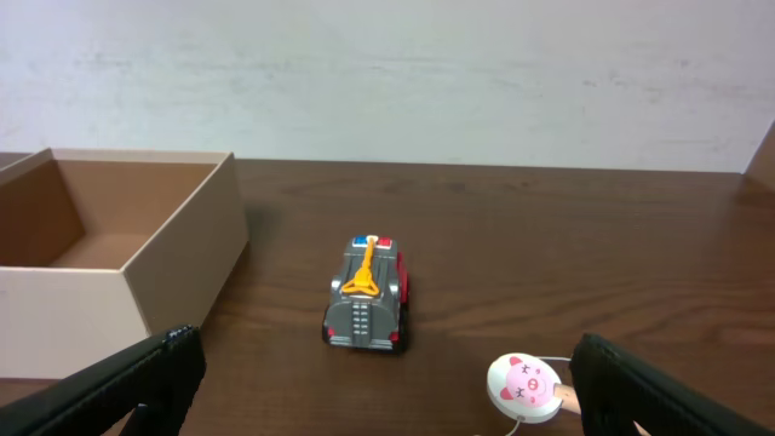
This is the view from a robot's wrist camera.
Along where the gripper points, the separation between its tips and the toy fire truck is 6.0 inches.
To reach the toy fire truck, the hand has to go left.
